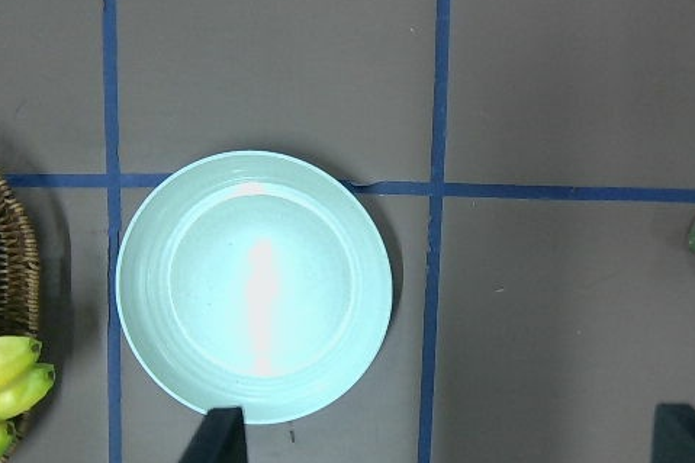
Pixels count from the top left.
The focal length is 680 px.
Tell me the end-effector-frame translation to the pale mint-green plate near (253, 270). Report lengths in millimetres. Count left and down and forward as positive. 127, 43, 336
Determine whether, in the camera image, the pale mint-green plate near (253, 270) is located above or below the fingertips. above
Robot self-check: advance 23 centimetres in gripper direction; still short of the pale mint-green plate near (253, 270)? yes
